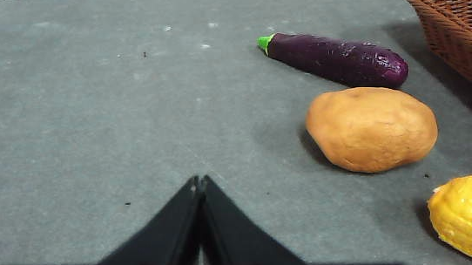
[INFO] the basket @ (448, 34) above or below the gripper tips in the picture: above
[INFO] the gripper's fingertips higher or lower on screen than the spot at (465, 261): higher
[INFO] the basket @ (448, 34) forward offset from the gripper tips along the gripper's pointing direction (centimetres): 27.2
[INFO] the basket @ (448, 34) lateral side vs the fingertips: right
